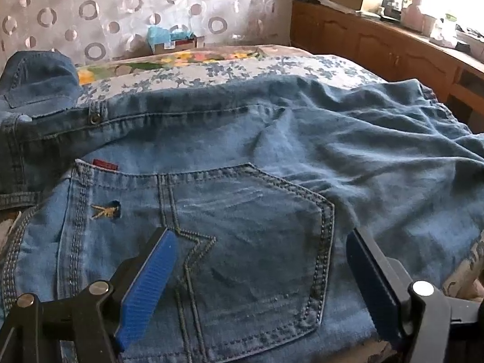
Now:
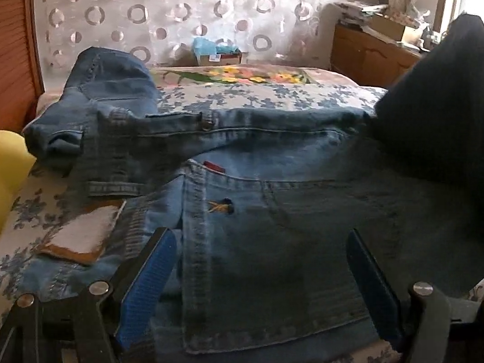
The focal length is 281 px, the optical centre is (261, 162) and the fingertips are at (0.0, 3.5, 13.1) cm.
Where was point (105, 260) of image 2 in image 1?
out of view
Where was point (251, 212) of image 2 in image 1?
[140, 214]
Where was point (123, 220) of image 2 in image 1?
[11, 235]
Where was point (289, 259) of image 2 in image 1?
[178, 271]
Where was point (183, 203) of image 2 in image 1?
[65, 211]
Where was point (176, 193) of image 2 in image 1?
[59, 200]
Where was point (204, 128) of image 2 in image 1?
[92, 121]
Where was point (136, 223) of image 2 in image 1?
[17, 238]
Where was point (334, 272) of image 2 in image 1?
[236, 286]
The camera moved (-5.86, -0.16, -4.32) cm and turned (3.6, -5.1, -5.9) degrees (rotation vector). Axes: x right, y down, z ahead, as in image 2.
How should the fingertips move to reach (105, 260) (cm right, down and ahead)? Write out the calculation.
Match in image 1: out of view, so can't triangulate
Depth by eye ≈ 14.4 cm
Right of the camera ≈ -9.5 cm
Down from the camera ≈ 6.0 cm
Offset = (right, down, depth) − fingertips = (-9.5, 6.0, 14.4) − (0.0, 3.5, 13.1) = (-9.5, 2.5, 1.3) cm
Would closing now pinch that exact spot? no
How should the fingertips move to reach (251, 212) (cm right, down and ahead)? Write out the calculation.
Match in image 1: (140, 214)
Lens distortion: too large to triangulate
Depth by eye ≈ 21.3 cm
Right of the camera = (x − centre x) × depth / focal length = (251 − 261) × 21.3 / 281 = -0.8 cm
Down from the camera = (y − centre y) × depth / focal length = (212 − 162) × 21.3 / 281 = 3.8 cm
Offset = (right, down, depth) − fingertips = (-0.8, 3.8, 21.3) − (0.0, 3.5, 13.1) = (-0.8, 0.3, 8.2) cm
Would closing now pinch that exact spot? no
